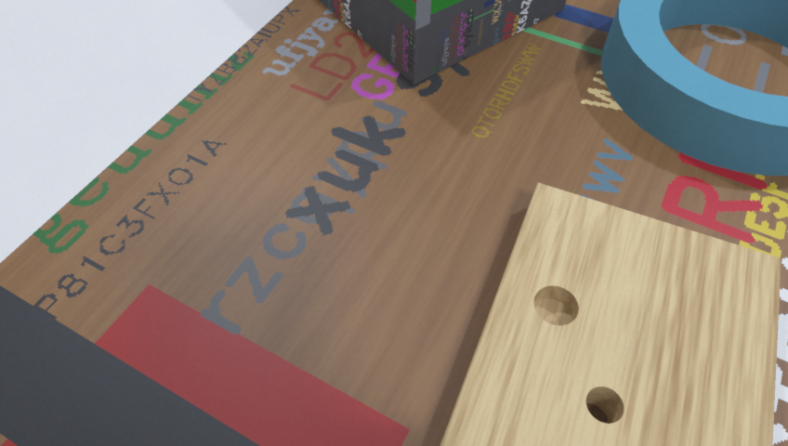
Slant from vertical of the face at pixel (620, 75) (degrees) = 0
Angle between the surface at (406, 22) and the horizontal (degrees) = 90
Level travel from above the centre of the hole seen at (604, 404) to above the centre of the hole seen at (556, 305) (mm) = 30
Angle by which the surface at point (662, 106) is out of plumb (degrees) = 0
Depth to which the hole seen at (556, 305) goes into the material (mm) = 8
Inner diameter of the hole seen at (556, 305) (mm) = 13
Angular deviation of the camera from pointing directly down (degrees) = 36
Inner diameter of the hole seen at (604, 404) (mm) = 10
